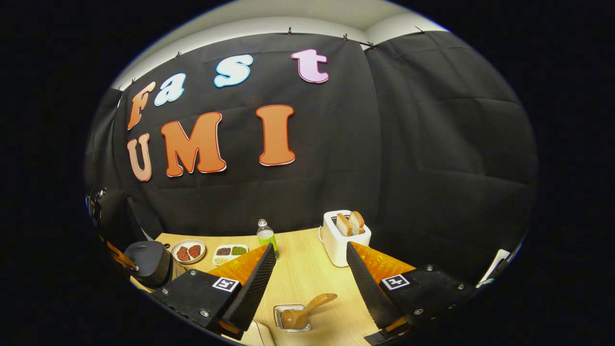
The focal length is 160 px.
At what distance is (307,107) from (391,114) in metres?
0.481

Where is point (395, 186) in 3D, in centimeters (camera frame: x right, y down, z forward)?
(48.0, 5.9, 74.9)

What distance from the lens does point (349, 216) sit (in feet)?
1.813

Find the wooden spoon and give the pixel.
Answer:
(308,307)

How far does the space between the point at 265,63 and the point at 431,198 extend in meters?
1.116

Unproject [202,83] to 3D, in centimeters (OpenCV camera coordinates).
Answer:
(-52.8, -52.8, 48.6)

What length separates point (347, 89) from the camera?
0.704 m

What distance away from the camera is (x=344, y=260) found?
0.431 meters

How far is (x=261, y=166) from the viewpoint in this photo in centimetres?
67.2

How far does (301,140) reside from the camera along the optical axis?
2.282 feet

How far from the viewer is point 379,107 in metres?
0.779

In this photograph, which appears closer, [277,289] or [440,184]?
[277,289]

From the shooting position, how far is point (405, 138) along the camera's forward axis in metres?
0.666

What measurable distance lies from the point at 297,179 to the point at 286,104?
1.355ft

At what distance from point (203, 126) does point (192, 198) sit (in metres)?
0.405

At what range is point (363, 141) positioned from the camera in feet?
2.574

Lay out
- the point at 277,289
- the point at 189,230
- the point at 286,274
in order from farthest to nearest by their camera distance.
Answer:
the point at 189,230 > the point at 286,274 > the point at 277,289

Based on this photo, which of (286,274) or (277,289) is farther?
(286,274)
